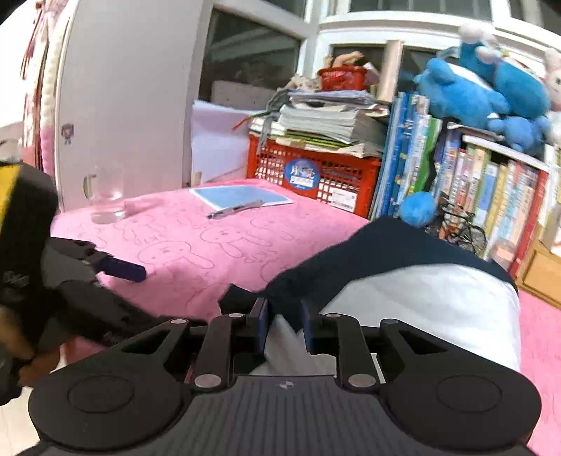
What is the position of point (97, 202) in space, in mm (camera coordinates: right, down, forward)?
(-337, -70, 380)

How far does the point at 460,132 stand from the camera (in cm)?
40.5

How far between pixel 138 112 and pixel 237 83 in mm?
292

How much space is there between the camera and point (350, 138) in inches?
17.97

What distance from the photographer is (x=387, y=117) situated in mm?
474

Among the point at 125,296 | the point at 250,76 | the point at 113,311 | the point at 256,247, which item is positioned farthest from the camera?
the point at 250,76

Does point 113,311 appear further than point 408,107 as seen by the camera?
No

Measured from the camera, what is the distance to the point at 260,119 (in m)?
0.642

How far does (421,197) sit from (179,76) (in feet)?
1.860

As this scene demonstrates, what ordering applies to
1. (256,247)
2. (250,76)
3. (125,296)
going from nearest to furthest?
(125,296) < (256,247) < (250,76)

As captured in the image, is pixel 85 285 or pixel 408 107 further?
pixel 408 107

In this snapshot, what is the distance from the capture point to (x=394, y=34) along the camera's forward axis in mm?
536

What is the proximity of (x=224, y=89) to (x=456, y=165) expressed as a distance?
1.890 ft

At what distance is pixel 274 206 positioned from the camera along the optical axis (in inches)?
21.60

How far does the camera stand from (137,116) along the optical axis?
1.443 ft

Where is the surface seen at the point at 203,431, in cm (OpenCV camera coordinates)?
(-1.6, 3.6, 3.9)

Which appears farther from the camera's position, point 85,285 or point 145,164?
point 145,164

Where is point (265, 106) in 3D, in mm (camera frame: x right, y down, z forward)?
(-61, -395, 700)

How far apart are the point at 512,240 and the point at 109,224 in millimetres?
755

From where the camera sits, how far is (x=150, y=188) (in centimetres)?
53.5

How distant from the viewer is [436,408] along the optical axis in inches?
1.63

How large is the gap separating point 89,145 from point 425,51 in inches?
33.02

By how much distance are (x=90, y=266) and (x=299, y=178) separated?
0.522m
